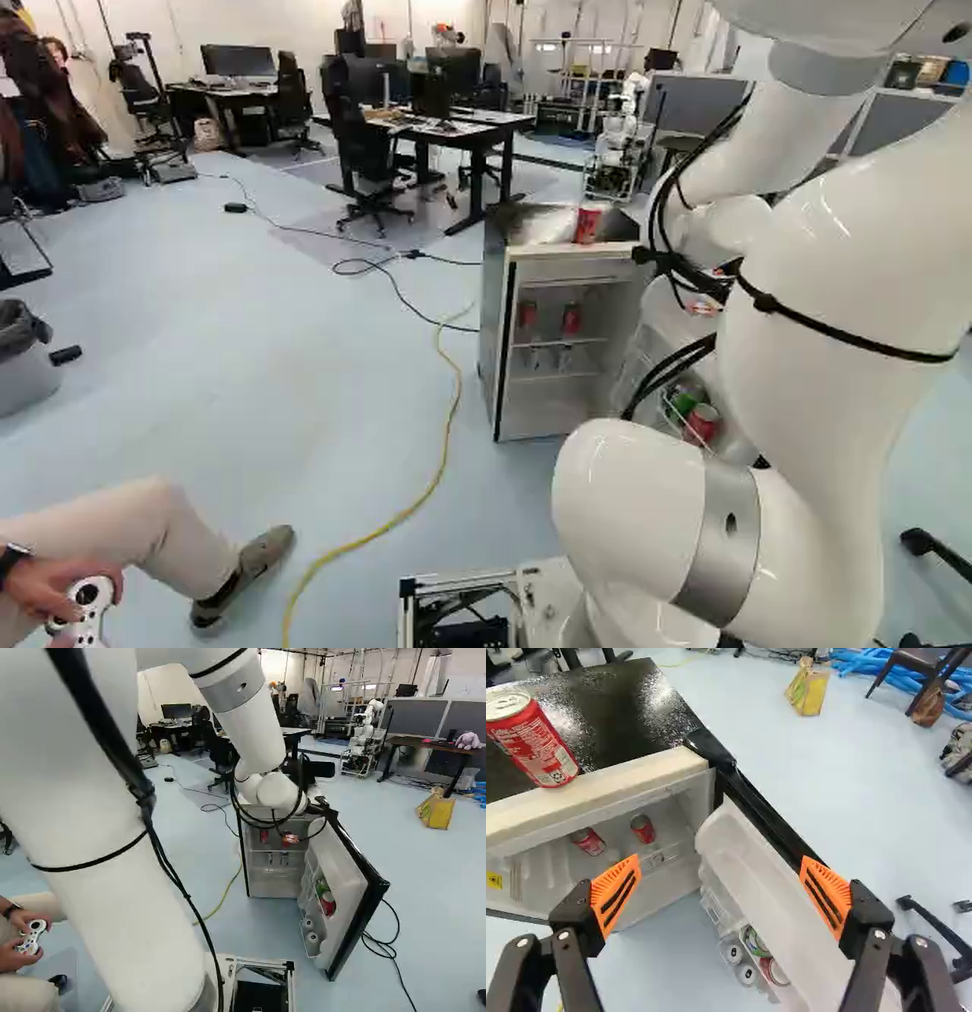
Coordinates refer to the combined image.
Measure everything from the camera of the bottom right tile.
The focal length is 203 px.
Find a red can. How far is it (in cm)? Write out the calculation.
Pixel: (530, 740)
Edge pixels: (510, 755), (547, 718)
Span in pixels = √((547 - 510)² + (755 - 718)²) = 52 px
True span ≈ 5.7 cm
Depth = focal length · true span / span in pixels = 203 · 5.7 / 52 = 22.3 cm
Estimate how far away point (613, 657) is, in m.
2.10
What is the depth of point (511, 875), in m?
0.39
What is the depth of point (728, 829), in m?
0.34
